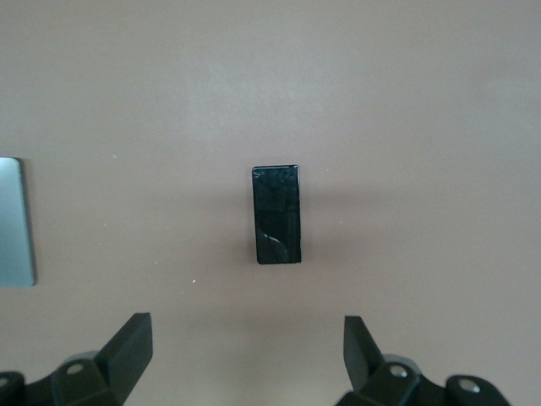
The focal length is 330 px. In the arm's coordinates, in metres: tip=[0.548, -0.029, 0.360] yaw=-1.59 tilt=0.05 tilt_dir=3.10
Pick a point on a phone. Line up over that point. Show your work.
Phone: pixel (276, 199)
Going straight down, the gripper lands at: (263, 205)
Error right in the picture ~ 0.021 m
Error up in the picture ~ 0.010 m
Picture right, in the arm's axes = (cos(yaw), sin(yaw)) = (cos(-1.59), sin(-1.59)) = (-0.019, -1.000)
Picture up, in the arm's axes = (-sin(yaw), cos(yaw)) = (1.000, -0.019)
Move = error right * picture right + error up * picture up = 0.021 * (-0.019, -1.000) + 0.010 * (1.000, -0.019) = (0.010, -0.021) m
New position = tip + move = (0.548, -0.029) + (0.010, -0.021) = (0.558, -0.050) m
Length of the move = sqrt(0.010**2 + (-0.021)**2) = 0.023 m
Lined up to begin with (within 0.02 m)? 0.023 >= 0.02, so no
